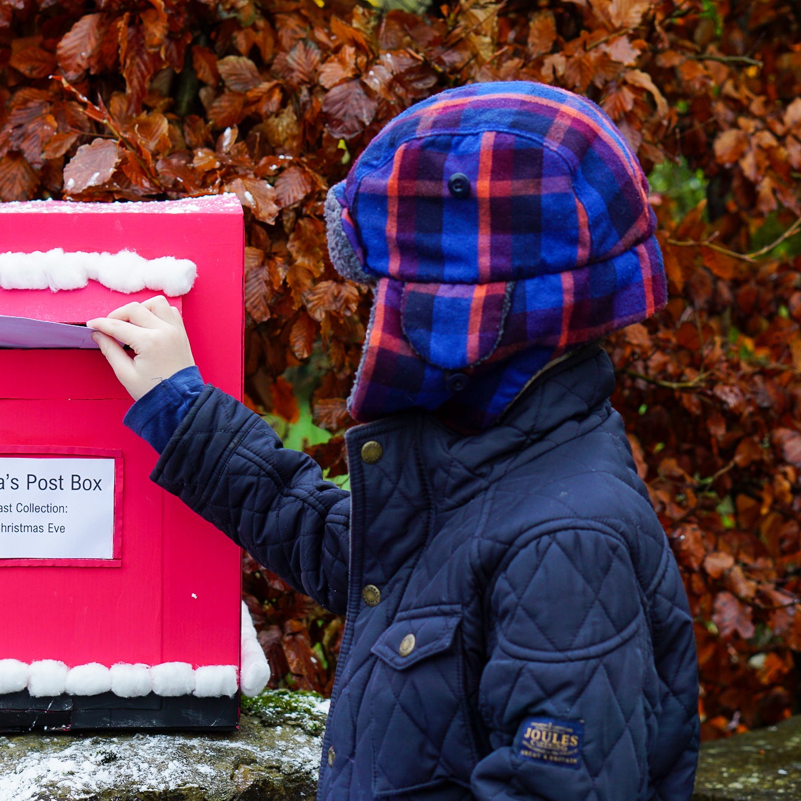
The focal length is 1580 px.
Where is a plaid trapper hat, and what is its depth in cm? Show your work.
Pixel: (490, 246)
Edge pixels: (353, 414), (600, 111)
Apparent size = sqrt((600 - 353)**2 + (414 - 111)**2) = 391 px
Physical size ~ 27.1 cm
Distance from the camera = focal length * physical size / apparent size = 1580 * 27.1 / 391 = 109.5 cm
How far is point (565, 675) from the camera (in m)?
1.048
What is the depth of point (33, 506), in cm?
134.3
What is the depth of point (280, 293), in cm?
170.8
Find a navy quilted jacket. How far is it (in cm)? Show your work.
Pixel: (472, 593)
Edge pixels: (193, 405), (693, 742)
Apparent size = sqrt((693 - 193)**2 + (742 - 405)**2) = 603 px
Physical size ~ 43.0 cm
Distance from the camera = focal length * physical size / apparent size = 1580 * 43.0 / 603 = 112.7 cm
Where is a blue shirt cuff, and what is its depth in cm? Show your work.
Pixel: (164, 408)
Edge pixels: (139, 435), (197, 369)
Apparent size = sqrt((197 - 139)**2 + (435 - 369)**2) = 88 px
Physical size ~ 7.2 cm
Distance from the camera = focal length * physical size / apparent size = 1580 * 7.2 / 88 = 129.3 cm
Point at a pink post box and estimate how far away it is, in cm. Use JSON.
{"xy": [16, 473], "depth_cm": 133.8}
